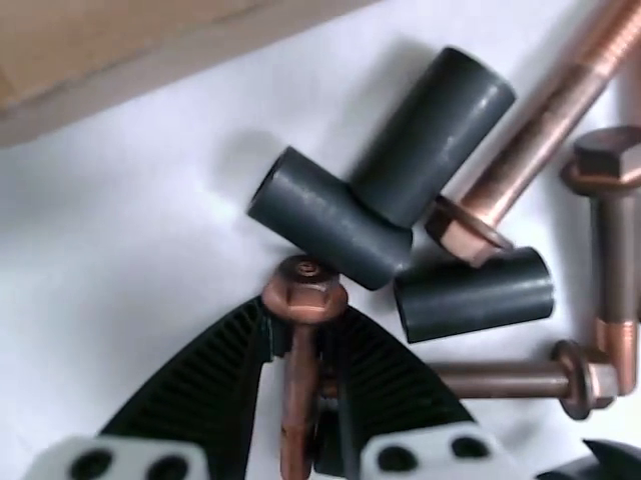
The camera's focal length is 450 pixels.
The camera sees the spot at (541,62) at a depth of 10.9 cm.
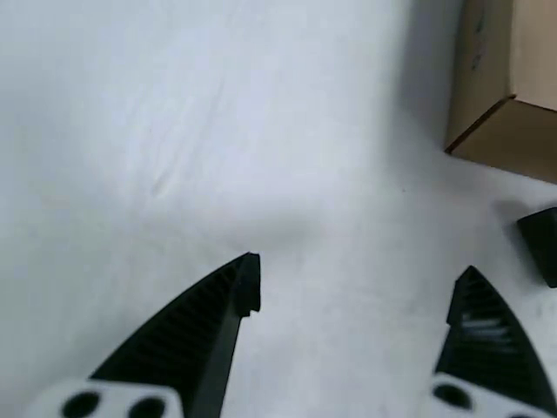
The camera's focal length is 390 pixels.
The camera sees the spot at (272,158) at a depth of 19.8 cm.
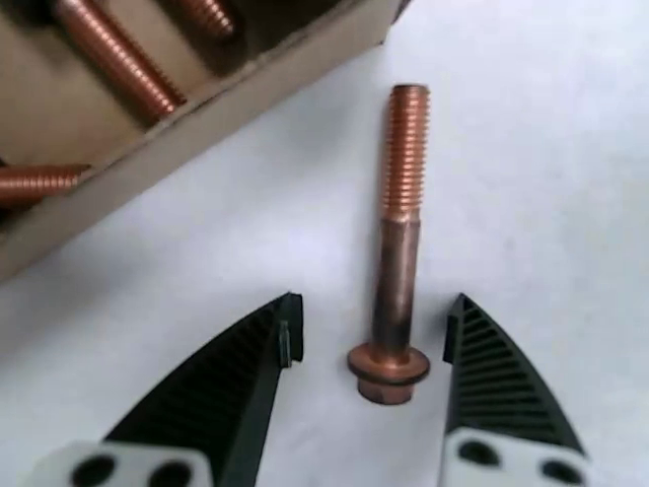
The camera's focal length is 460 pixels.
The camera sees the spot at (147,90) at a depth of 11.8 cm.
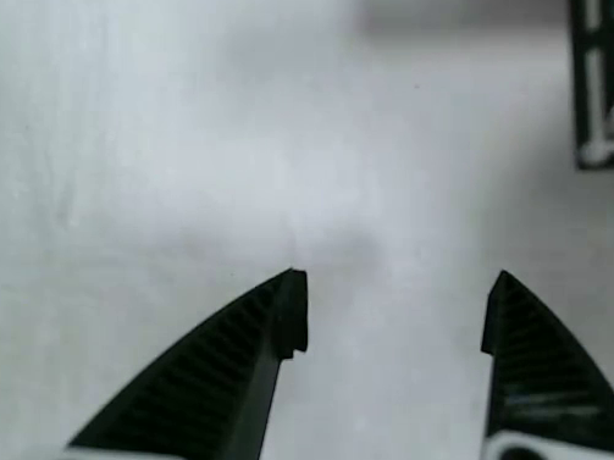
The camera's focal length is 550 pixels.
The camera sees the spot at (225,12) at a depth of 18.8 cm.
